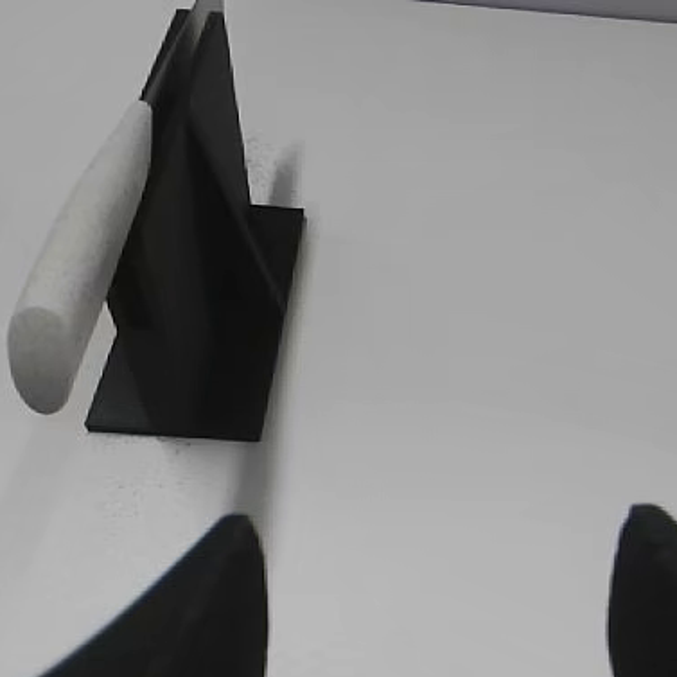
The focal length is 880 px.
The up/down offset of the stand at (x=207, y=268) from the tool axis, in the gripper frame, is 1.6 inches down.
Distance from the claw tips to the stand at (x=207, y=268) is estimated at 12.4 inches.
